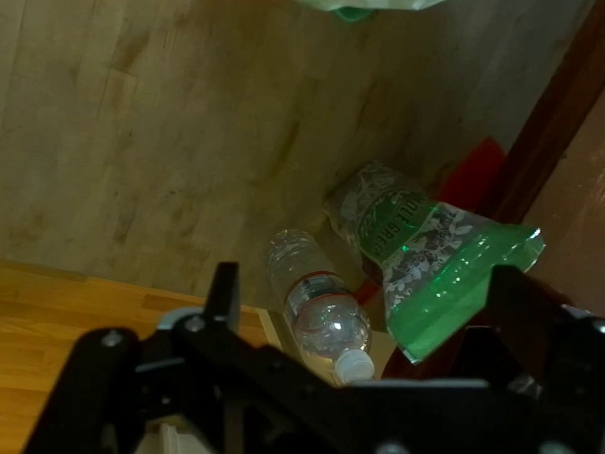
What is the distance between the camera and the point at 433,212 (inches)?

about 14.8 in

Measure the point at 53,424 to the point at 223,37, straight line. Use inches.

about 15.1 in

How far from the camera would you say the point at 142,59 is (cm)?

about 39.0 cm

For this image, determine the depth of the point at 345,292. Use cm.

about 39.7 cm

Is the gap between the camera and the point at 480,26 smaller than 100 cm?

yes

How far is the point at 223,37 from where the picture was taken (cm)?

about 40.4 cm

